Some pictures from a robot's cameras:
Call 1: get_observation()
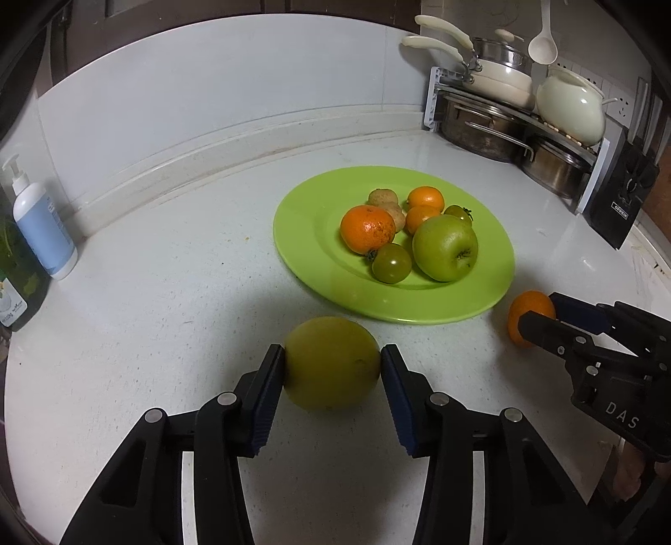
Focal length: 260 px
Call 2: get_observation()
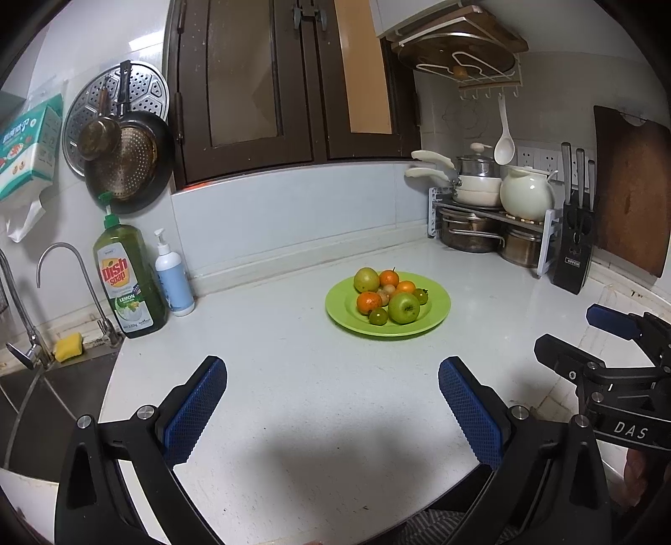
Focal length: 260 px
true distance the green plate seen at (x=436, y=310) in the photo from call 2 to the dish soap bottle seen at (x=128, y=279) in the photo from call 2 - 555 millimeters
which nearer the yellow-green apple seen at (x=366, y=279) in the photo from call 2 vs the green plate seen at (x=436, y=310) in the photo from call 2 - the green plate
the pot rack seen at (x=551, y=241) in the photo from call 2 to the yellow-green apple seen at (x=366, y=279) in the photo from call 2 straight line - 479 millimeters
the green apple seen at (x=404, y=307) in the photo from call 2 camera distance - 374 millimeters
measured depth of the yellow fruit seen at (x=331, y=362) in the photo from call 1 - 100 millimeters
